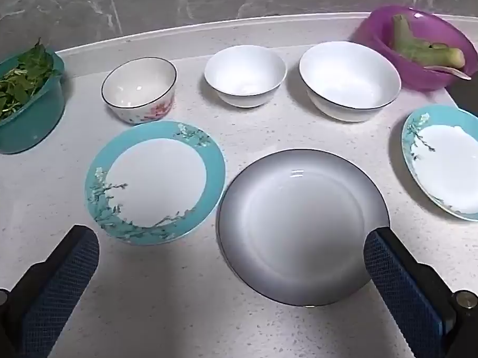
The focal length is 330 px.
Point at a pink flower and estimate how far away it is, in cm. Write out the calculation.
Pixel: (159, 109)
Edge pixels: (143, 119), (172, 104)
Size in pixels = √((172 − 143)² + (119 − 104)²) = 33 px
Real size ≈ 4.8 cm
Distance = focal length × real size / size in pixels = 330 × 4.8 / 33 = 48.0 cm
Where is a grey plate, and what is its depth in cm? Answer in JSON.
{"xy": [304, 227], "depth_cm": 36.6}
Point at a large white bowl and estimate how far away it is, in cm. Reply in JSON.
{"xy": [349, 81], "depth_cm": 53.2}
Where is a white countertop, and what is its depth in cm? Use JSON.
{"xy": [146, 326], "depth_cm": 30.4}
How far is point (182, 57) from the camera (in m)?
0.59
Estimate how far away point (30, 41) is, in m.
0.51
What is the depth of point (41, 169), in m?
0.45
